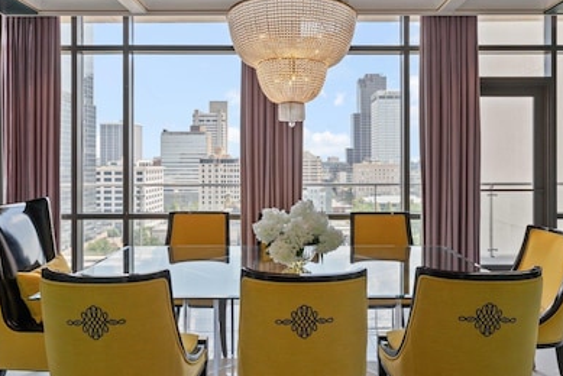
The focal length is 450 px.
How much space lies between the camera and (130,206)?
482 centimetres

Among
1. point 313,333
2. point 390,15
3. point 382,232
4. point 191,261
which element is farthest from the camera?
point 390,15

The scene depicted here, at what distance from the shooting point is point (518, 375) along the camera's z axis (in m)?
1.73

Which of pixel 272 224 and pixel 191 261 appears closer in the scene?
pixel 272 224

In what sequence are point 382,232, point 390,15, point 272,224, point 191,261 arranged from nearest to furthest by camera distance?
1. point 272,224
2. point 191,261
3. point 382,232
4. point 390,15

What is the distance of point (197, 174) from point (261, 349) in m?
3.28

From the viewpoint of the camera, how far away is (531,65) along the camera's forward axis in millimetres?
4670

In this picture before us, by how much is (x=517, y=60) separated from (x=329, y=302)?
4216 mm

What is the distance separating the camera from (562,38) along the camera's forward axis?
15.0 ft

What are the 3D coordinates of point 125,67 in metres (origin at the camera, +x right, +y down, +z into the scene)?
(-1.64, -1.28, 4.70)

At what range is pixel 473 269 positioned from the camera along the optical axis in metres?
2.74

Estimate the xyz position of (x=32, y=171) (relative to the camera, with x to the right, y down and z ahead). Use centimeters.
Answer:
(-251, -18, 459)

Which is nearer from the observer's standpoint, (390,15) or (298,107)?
(298,107)

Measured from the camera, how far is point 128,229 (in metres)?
4.83

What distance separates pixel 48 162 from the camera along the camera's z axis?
459 cm

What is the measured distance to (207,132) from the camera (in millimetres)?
4757

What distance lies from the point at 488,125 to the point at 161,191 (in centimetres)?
357

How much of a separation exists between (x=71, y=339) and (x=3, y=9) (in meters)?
3.81

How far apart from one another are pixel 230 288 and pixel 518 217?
3713mm

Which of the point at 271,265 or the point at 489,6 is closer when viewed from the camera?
the point at 271,265

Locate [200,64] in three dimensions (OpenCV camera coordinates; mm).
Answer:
(-858, -1318, 4717)

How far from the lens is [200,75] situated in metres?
4.73

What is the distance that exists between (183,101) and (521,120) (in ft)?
11.9
